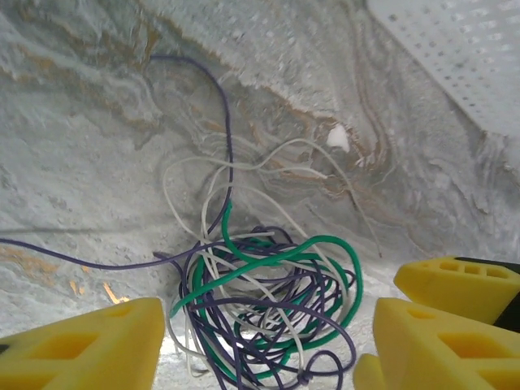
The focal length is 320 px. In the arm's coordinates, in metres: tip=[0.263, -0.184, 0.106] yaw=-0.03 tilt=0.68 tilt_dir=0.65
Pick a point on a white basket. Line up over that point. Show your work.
White basket: at (465, 41)
Spot straight below the gripper: (181, 257)
Offset right in the image ≈ 0.163 m
Offset up in the image ≈ 0.126 m
Image right, in the arm's axes = (cos(yaw), sin(yaw)) = (cos(-0.03), sin(-0.03)) = (1.000, -0.030)
Image up, in the arm's axes = (-sin(yaw), cos(yaw)) = (0.030, 1.000)
Move = offset right × image right + offset up × image up = 0.163 × (1.000, -0.030) + 0.126 × (0.030, 1.000) = (0.167, 0.121) m
New position = tip + move = (0.263, -0.184) + (0.167, 0.121) = (0.430, -0.063) m
Length of the move = √(0.167² + 0.121²) = 0.206 m
Lined up before moving (within 0.02 m)? 0.206 ≥ 0.02, so no
